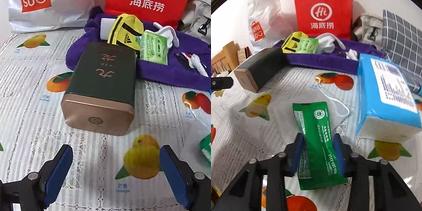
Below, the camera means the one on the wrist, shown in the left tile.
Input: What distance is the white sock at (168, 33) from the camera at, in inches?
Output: 11.5
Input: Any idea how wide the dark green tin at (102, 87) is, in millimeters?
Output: 75
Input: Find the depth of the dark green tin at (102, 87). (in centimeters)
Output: 15.7
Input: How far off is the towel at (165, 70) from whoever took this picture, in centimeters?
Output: 24.3
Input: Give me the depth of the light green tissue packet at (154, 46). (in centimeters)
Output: 25.1
